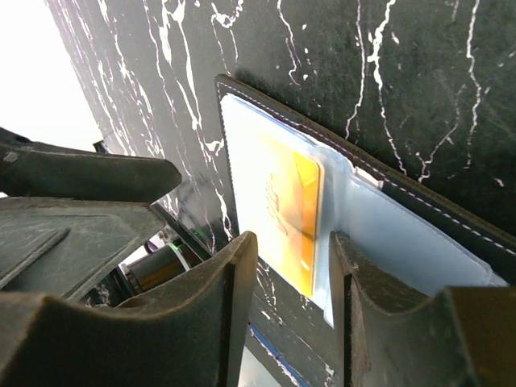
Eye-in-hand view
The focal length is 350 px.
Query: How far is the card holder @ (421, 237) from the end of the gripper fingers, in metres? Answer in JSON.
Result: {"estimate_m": 0.061}
